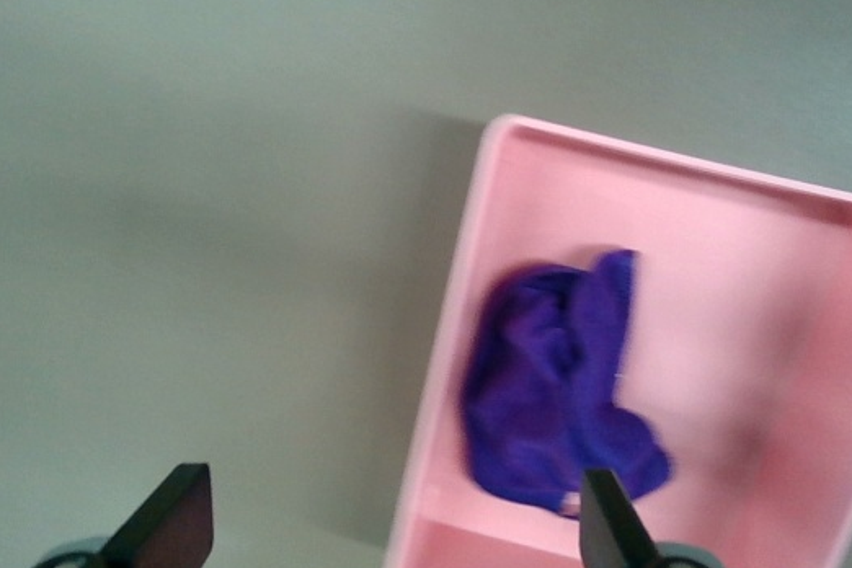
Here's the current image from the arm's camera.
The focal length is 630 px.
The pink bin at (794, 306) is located 35 cm from the end effector's fingertips.
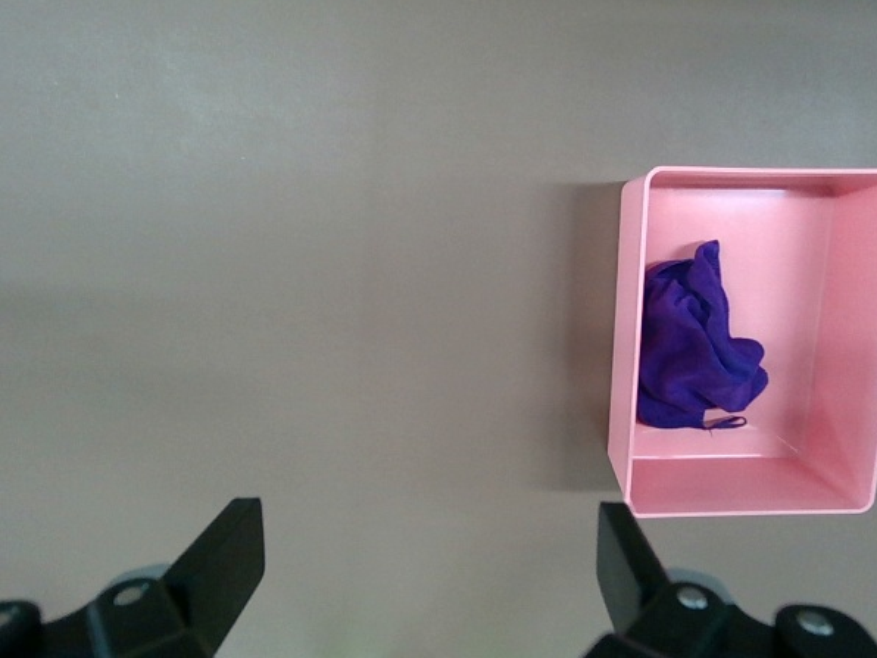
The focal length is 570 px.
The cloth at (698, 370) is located 45 cm from the end effector's fingertips.
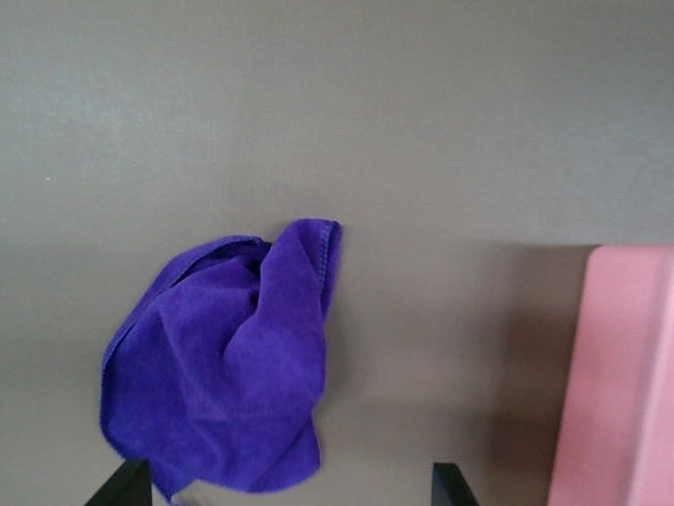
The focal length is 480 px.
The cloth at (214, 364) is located 15 cm from the end effector's fingertips.
